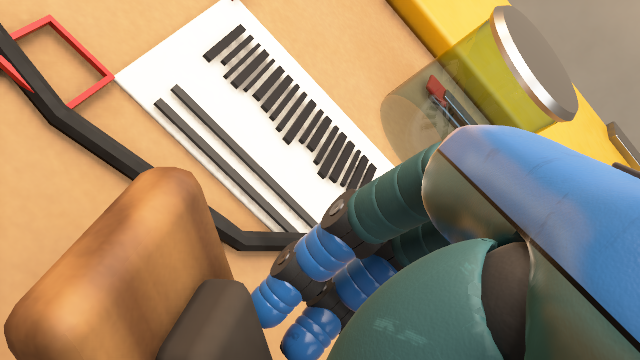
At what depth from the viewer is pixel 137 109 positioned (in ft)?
1.005

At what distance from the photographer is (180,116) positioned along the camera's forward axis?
32.1 cm

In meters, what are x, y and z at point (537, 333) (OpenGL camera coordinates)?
(0.028, -0.020, -0.072)

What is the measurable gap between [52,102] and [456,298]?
0.777 feet

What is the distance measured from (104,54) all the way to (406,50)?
1.185 feet

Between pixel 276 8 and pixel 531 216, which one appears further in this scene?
pixel 276 8

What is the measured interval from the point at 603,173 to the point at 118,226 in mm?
114

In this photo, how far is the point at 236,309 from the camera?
0.160 meters

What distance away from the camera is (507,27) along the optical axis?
1.341ft

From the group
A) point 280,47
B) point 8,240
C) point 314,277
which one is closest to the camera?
point 314,277

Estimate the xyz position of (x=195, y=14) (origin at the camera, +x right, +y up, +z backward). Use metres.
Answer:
(-0.085, 0.113, -0.379)

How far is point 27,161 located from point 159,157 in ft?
0.224

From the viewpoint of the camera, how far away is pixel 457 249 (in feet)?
0.293

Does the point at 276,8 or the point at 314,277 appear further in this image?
the point at 276,8

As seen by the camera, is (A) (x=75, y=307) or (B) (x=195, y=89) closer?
(A) (x=75, y=307)

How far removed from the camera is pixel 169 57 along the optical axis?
33.8 cm

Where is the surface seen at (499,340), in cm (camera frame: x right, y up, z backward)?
(2.6, -2.3, -8.0)

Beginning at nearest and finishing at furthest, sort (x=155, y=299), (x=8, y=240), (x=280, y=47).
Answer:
(x=155, y=299), (x=8, y=240), (x=280, y=47)

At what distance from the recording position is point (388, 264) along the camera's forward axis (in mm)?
179

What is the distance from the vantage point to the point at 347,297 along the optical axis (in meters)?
0.182

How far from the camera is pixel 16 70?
0.848ft

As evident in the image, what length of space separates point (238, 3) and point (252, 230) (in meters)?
0.186

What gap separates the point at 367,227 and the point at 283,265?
33 millimetres
